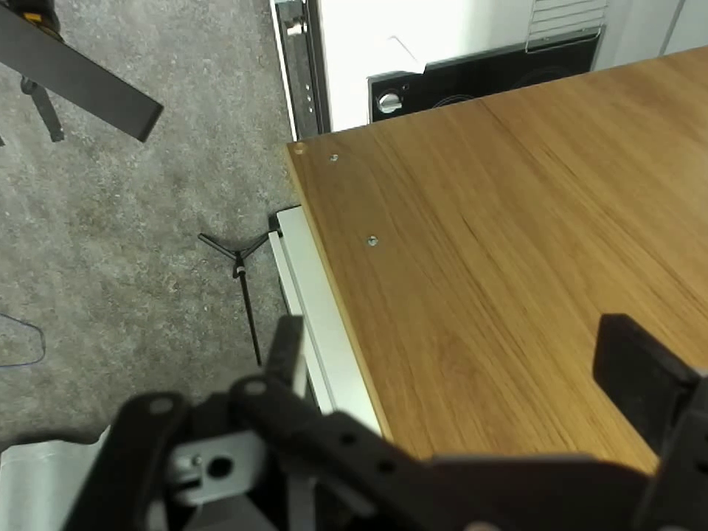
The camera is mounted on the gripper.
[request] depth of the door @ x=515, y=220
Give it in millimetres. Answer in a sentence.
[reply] It's roughly 410 mm from the lens.
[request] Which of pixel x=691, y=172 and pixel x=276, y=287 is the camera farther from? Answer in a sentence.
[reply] It would be pixel x=276, y=287.
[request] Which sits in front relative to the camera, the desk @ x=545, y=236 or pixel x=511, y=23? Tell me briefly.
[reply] the desk @ x=545, y=236
